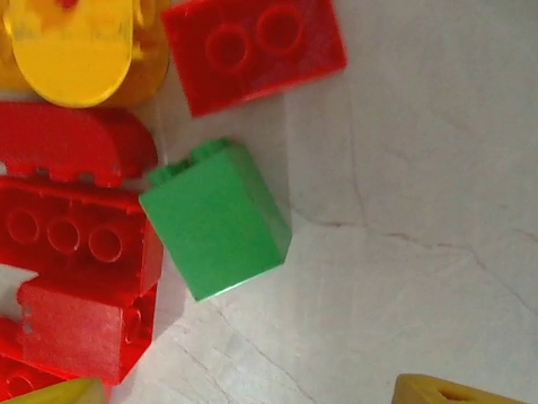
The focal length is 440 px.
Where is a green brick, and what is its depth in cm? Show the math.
Position in the image: (215, 218)
Opposite edges: (185, 159), (250, 278)
Span in the image = √((250 - 185)² + (278 - 159)²) = 136 px
Real span ≈ 4.4 cm
Depth = focal length × real span / span in the image = 440 × 4.4 / 136 = 14.2 cm
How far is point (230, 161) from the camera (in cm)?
12.8
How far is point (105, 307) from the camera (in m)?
0.15
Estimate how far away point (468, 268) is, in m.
0.15
